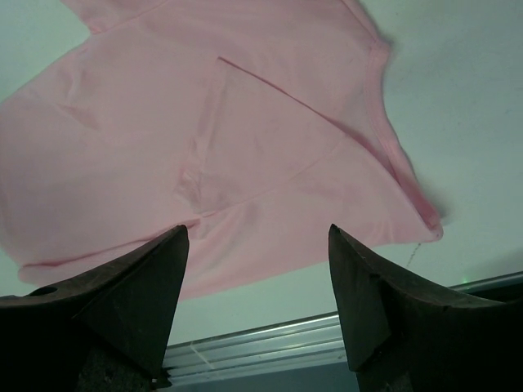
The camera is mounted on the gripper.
* **the pink t-shirt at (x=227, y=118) distance along gripper axis:** 17.3cm.
* **side offset from the jaws to the pink t-shirt:** Left: 3.5cm.
* **the sleeve at (x=100, y=15) depth estimate:** 28.7cm.
* **the sleeve at (x=100, y=15) L-R distance from jaws:** Left: 14.8cm.
